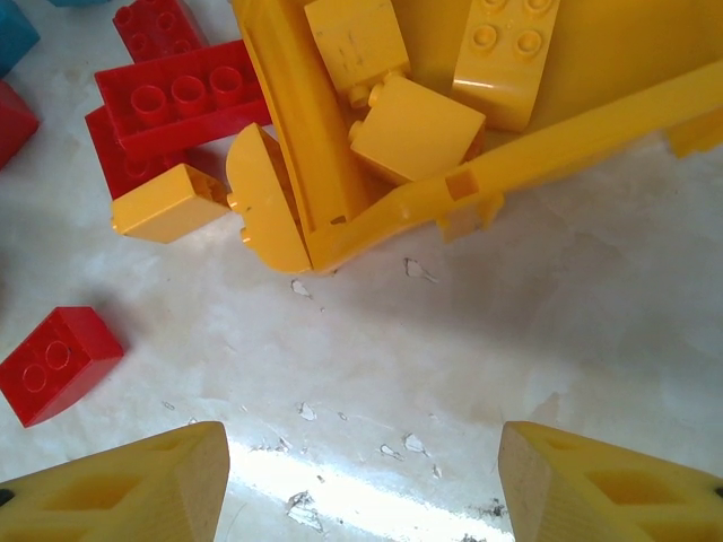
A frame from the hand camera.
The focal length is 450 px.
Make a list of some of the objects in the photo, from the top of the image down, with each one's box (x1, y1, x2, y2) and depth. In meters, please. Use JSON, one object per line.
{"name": "yellow toy brick", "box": [305, 0, 410, 108], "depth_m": 0.169}
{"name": "yellow toy brick", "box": [452, 0, 561, 132], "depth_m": 0.164}
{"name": "red toy brick", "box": [113, 0, 208, 62], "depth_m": 0.202}
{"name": "yellow plastic bin", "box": [227, 0, 723, 272], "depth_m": 0.175}
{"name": "red toy brick", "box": [96, 41, 270, 160], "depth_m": 0.179}
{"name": "yellow toy brick", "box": [349, 76, 485, 185], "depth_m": 0.157}
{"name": "red toy brick", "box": [0, 81, 40, 169], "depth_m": 0.224}
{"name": "red toy brick", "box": [86, 107, 188, 200], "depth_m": 0.197}
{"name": "yellow toy brick", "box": [227, 124, 311, 273], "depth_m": 0.172}
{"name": "yellow toy brick", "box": [112, 164, 229, 243], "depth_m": 0.179}
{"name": "red toy brick", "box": [0, 307, 123, 427], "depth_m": 0.196}

